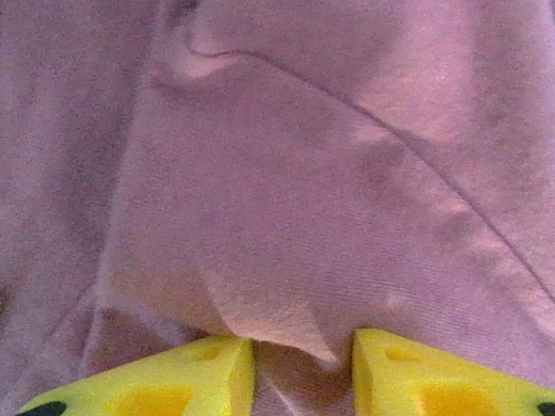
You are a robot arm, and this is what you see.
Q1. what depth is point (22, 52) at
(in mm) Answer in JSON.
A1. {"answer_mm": 83}

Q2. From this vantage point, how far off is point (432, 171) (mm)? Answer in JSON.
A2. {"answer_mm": 91}

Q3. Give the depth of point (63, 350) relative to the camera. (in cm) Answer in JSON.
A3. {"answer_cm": 8.9}

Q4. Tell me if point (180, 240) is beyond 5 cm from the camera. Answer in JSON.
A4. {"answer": true}

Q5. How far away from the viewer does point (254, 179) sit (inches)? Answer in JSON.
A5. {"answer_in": 3.4}

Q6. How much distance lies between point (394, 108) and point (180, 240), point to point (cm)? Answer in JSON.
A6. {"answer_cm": 4.6}

